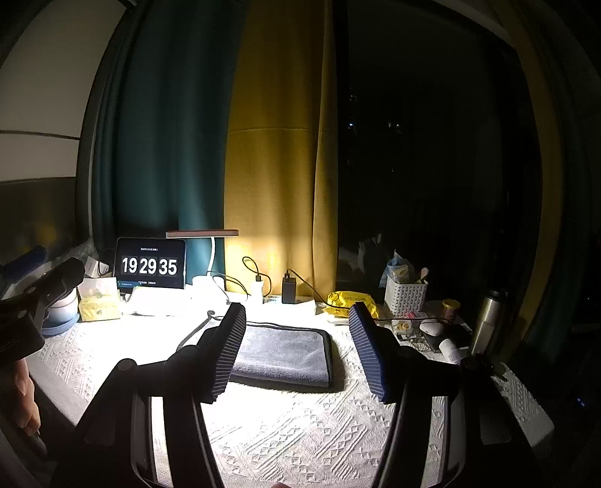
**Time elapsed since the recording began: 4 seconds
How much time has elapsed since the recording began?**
A total of 4 seconds has elapsed since the recording began.

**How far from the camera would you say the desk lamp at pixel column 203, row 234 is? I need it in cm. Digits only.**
44.0

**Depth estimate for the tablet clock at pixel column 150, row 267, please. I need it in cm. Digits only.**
60.2

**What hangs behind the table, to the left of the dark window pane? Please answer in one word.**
Curtains

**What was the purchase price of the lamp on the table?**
The price of the lamp cannot be determined from the photo.

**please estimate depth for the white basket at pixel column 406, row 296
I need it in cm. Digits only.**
55.8

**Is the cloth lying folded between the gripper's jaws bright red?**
No, it is grey.

